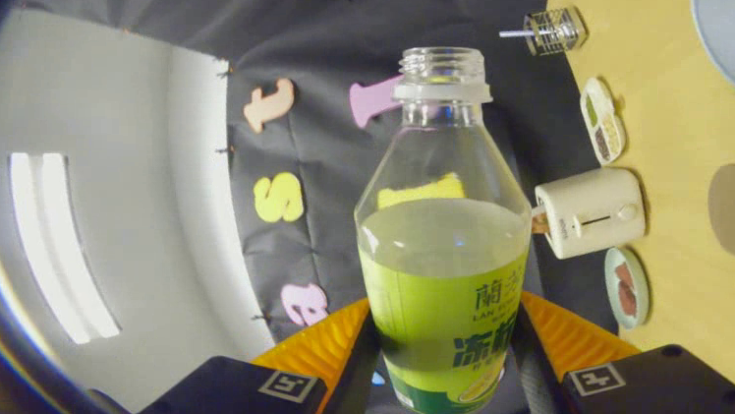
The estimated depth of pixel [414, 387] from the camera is 11.9 centimetres.
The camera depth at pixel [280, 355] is 9.6 centimetres.
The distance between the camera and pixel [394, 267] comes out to 9.3 centimetres.
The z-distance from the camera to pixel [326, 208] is 104.4 centimetres.
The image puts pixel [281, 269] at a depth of 118.7 centimetres.
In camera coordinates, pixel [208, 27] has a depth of 94.9 centimetres.
